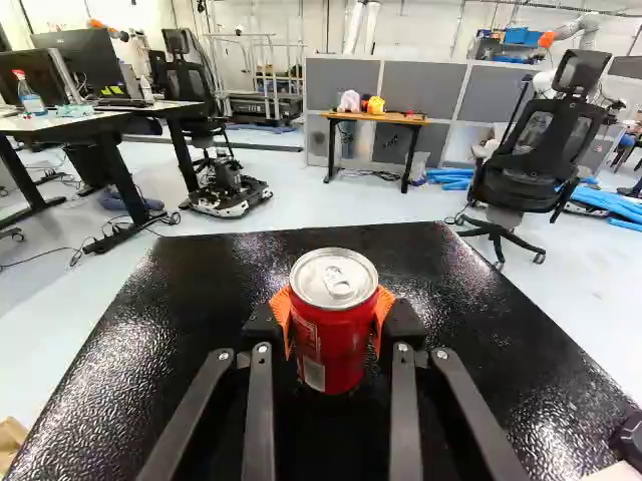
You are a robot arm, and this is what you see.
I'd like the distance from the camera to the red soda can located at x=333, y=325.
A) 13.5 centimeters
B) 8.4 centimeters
A)
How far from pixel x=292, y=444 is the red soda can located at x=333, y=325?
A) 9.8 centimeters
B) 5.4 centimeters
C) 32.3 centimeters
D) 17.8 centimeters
A)
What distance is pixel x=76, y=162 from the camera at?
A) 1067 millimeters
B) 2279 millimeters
B)
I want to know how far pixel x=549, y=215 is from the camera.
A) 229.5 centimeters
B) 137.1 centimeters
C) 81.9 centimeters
A)
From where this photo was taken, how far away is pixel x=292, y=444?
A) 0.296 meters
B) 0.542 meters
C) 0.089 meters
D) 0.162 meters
D)
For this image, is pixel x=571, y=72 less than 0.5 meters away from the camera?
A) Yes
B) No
B)
